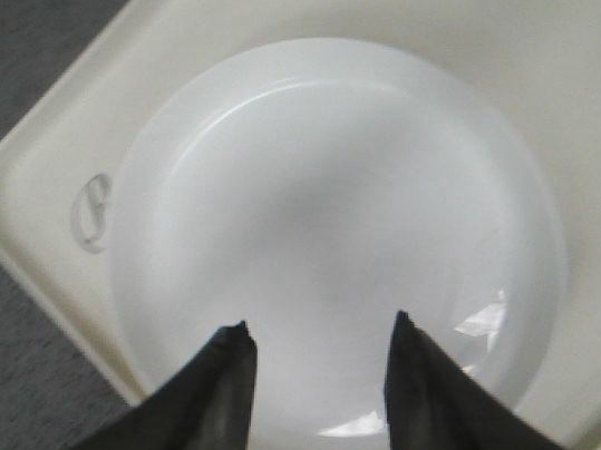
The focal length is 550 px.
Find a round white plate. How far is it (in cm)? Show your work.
Pixel: (325, 187)
Edges: (152, 119), (519, 397)
Size in the image = √((519 - 152)² + (397 - 119)²) = 460 px
Real size ≈ 19.1 cm
Distance from the camera = focal length × real size / size in the image = 550 × 19.1 / 460 = 22.8 cm
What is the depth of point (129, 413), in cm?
8.3
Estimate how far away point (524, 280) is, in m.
0.22
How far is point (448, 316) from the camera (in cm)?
22.8
